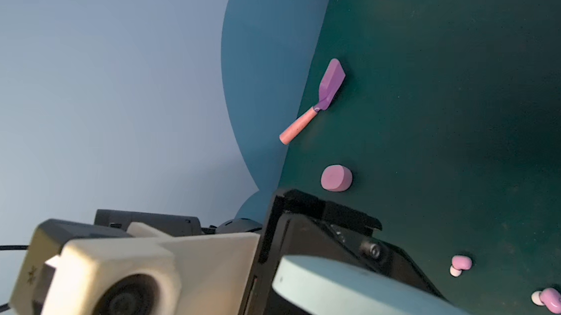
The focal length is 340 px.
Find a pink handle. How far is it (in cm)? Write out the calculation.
Position in the image: (308, 115)
Edges: (281, 142), (314, 109)
Span in the image = √((314 - 281)² + (142 - 109)²) = 47 px
Actual span ≈ 9.8 cm
Depth = focal length × actual span / span in the image = 340 × 9.8 / 47 = 70.9 cm
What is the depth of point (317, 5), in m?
0.799
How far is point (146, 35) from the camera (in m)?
0.624
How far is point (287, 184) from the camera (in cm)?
73.5
